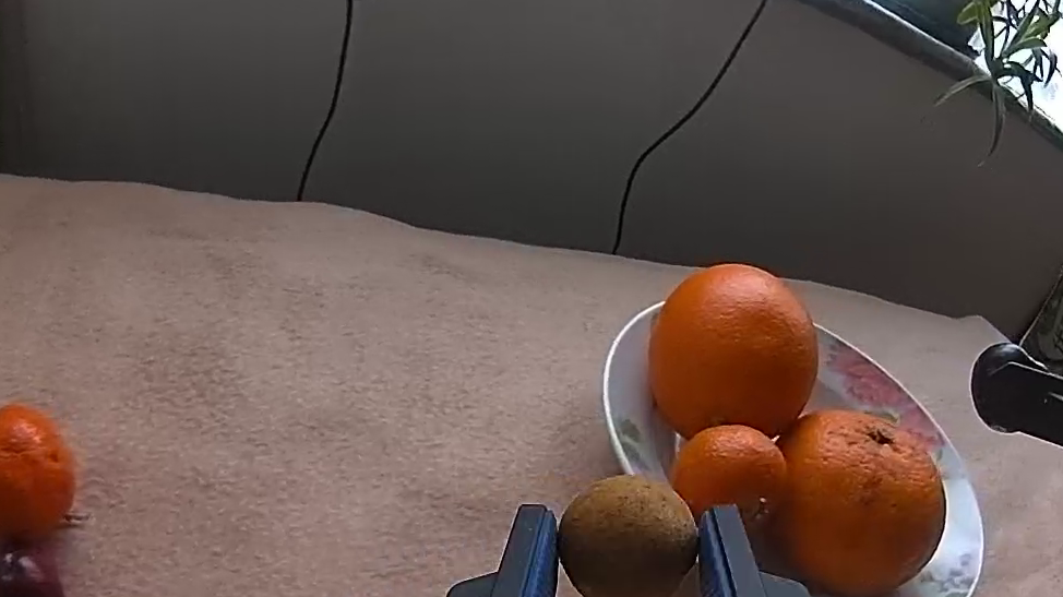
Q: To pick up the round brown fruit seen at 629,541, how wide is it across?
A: 0.03 meters
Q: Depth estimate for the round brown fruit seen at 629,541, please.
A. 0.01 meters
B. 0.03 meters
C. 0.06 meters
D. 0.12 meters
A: D. 0.12 meters
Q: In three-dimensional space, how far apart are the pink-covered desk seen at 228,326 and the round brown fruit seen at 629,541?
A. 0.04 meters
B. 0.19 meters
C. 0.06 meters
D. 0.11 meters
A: B. 0.19 meters
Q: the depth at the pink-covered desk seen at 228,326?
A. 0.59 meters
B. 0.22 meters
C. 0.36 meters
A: B. 0.22 meters
